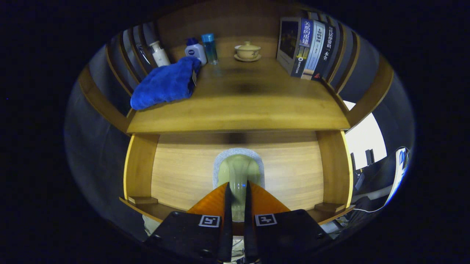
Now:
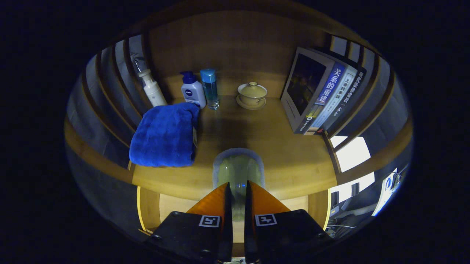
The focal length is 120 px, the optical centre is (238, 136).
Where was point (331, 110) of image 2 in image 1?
[318, 52]
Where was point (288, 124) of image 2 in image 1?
[285, 71]
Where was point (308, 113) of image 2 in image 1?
[297, 54]
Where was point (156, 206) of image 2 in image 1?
[149, 166]
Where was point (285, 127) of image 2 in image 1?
[281, 73]
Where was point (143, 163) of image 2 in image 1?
[142, 102]
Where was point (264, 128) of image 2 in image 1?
[261, 72]
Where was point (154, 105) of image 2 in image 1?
[159, 65]
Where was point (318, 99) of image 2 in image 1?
[301, 41]
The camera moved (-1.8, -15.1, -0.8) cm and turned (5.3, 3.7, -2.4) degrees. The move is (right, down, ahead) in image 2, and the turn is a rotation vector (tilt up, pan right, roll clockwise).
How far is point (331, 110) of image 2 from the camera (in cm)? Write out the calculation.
In image 1: (318, 52)
Lens distortion: too large to triangulate
Estimated depth ≈ 21.4 cm
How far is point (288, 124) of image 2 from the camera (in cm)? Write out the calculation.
In image 1: (285, 71)
Lens distortion: too large to triangulate
Estimated depth ≈ 33.6 cm
